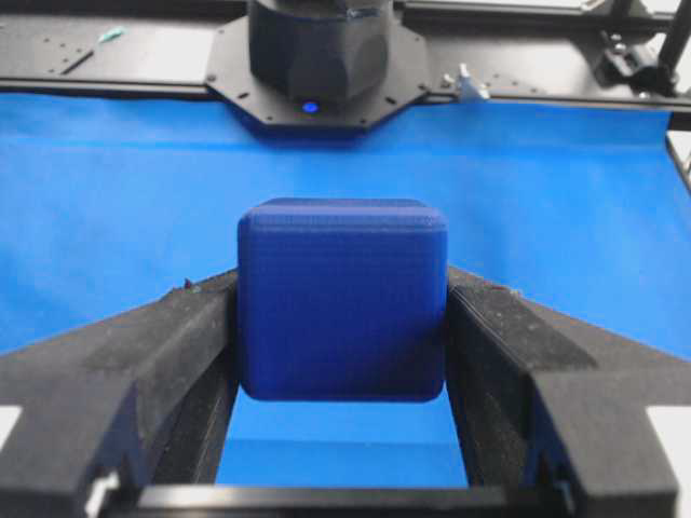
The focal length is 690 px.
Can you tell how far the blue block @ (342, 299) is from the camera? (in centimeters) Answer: roughly 13.8 centimeters
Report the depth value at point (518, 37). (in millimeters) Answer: roughly 719 millimeters
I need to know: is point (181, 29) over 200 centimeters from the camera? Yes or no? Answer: no
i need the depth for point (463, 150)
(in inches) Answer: roughly 23.1 inches
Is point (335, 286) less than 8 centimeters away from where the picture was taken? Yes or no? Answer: no
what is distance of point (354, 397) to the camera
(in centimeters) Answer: roughly 14.0 centimeters
